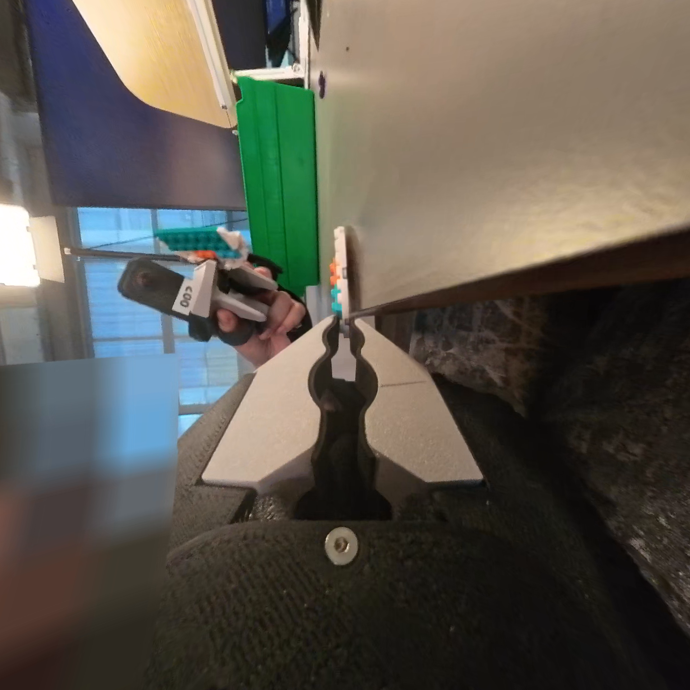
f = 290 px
**Question:** camera to point [323, 312] distance pls
Roughly is fine. Reply in plain English.
**Answer:** The photo places point [323, 312] at a depth of 16 inches.

**Question:** Give the 3D distance separating point [336, 130] and point [439, 430]. Roughly is fine. Reply in plain English.
**Answer:** Point [336, 130] and point [439, 430] are 8 inches apart.

**Question:** How long would a straight line from point [330, 496] to point [304, 141] be? Roughly is fine. Reply in plain English.
**Answer:** The real-world distance between point [330, 496] and point [304, 141] is approximately 18 inches.

**Question:** Point [439, 430] further away than point [330, 496]?
**Answer:** no

**Question:** I want the depth gap: how far behind point [493, 631] is point [304, 141]? Roughly is fine. Reply in plain English.
**Answer:** The difference in camera distance, point [304, 141] minus point [493, 631], is 14 inches.

